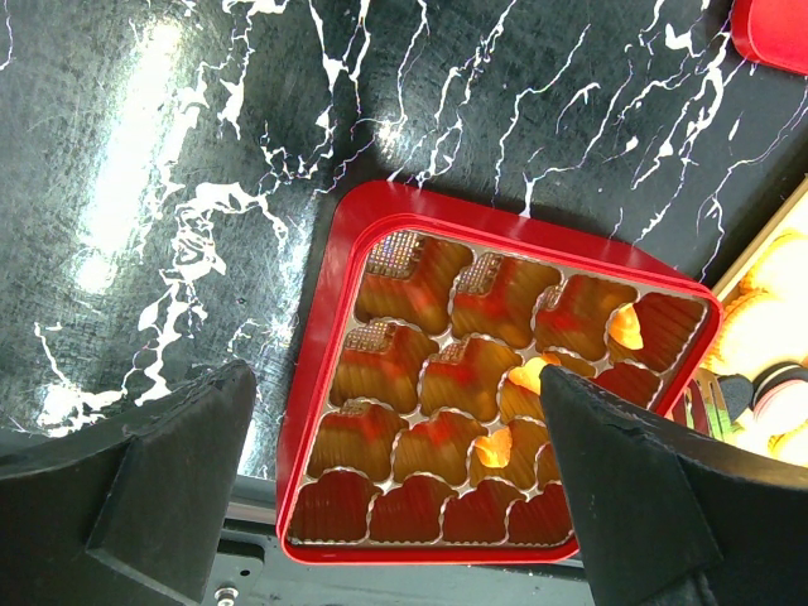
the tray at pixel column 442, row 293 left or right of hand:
Right.
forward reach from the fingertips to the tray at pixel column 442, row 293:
6.9 cm.
